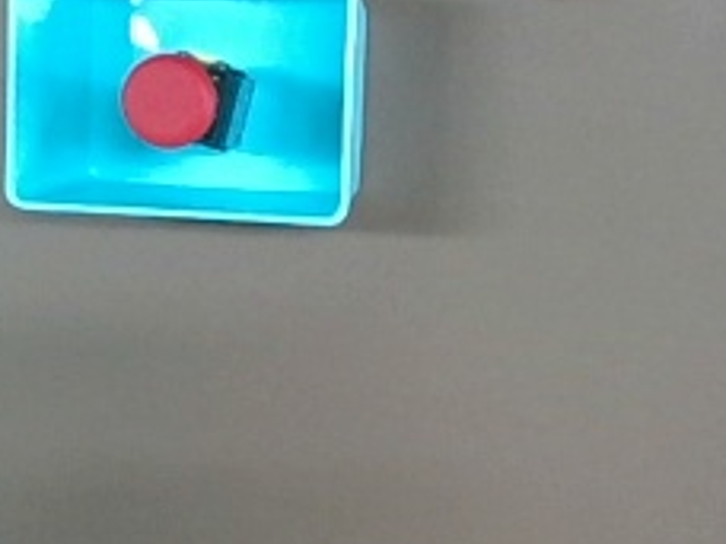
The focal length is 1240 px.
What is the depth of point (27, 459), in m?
0.591
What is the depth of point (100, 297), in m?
0.584
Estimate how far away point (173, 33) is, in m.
0.572
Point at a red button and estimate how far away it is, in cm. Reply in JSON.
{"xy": [173, 93], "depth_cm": 49.9}
